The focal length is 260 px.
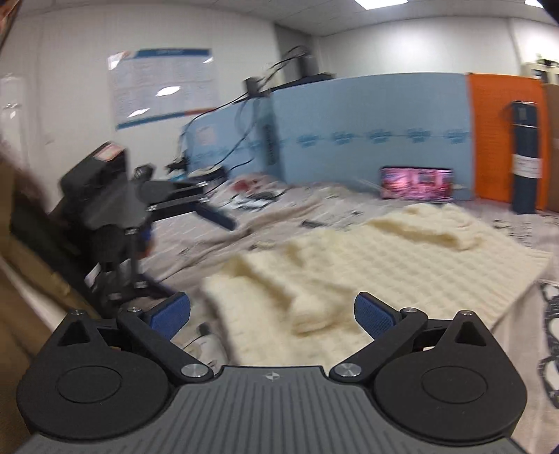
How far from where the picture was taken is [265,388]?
5.1cm

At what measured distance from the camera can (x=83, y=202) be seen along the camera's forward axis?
21.3cm

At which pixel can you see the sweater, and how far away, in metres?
[401, 258], 0.261 metres

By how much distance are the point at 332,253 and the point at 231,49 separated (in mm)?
3283

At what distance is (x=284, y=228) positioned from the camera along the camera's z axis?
0.43m

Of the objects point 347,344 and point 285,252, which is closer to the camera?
point 347,344

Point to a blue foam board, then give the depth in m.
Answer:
(367, 122), 0.511 m

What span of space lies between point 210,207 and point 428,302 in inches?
9.73

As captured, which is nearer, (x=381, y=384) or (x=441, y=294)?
(x=381, y=384)

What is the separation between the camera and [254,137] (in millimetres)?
707

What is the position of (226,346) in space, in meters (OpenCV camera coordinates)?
(-0.036, 0.095, 0.200)

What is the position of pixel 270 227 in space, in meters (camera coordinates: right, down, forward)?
(0.000, -0.008, 0.445)

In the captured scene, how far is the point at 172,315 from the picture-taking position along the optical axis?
0.11 m

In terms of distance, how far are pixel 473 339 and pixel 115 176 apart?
31.9 centimetres

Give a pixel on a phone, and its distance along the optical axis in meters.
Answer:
(415, 183), 0.488 meters

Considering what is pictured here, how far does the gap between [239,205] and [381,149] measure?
1.142 ft

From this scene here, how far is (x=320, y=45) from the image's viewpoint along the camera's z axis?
3.69 m

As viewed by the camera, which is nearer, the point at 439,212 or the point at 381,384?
the point at 381,384

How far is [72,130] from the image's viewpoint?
1.60 m

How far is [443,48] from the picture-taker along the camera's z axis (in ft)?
8.04
